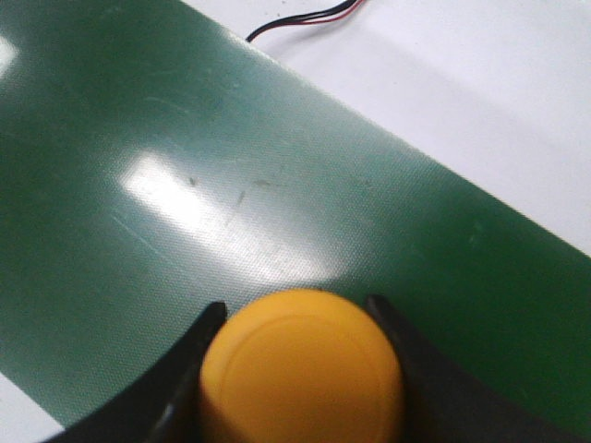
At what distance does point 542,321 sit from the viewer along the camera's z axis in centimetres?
15.4

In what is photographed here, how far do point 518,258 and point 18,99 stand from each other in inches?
7.63

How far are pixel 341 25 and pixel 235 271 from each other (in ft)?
0.548

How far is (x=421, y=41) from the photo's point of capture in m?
0.255

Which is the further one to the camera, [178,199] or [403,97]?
[403,97]

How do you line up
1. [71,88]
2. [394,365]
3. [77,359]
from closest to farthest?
1. [394,365]
2. [77,359]
3. [71,88]

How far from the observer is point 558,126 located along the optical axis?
24.2 cm

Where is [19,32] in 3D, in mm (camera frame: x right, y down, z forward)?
(-109, -71, 183)

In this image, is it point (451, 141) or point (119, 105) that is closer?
point (119, 105)

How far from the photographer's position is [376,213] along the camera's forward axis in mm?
163

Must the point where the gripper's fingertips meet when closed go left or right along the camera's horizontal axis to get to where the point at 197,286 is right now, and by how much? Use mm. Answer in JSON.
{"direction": "left", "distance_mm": 37}

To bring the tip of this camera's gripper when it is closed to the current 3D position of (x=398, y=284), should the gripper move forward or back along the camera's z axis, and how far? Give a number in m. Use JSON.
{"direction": "forward", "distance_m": 0.041}

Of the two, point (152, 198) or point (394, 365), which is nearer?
point (394, 365)

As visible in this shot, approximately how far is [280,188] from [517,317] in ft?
0.302

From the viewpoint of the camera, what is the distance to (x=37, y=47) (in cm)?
18.1

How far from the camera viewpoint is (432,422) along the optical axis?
6.8 cm

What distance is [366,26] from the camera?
258mm

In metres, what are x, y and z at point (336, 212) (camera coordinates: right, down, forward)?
(0.016, 0.001, 0.164)

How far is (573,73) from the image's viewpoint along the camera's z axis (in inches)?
9.77

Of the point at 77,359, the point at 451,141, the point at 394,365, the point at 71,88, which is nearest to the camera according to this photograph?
the point at 394,365

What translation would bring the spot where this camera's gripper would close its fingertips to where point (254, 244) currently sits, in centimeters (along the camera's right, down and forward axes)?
(-1.7, -2.0, 4.6)

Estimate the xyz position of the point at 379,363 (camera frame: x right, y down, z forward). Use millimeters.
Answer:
(16, 28, 85)

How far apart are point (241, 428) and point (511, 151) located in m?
0.214

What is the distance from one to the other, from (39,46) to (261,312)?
0.156 meters

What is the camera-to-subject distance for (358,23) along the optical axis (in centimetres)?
25.9

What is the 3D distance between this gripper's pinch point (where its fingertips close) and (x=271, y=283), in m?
0.045
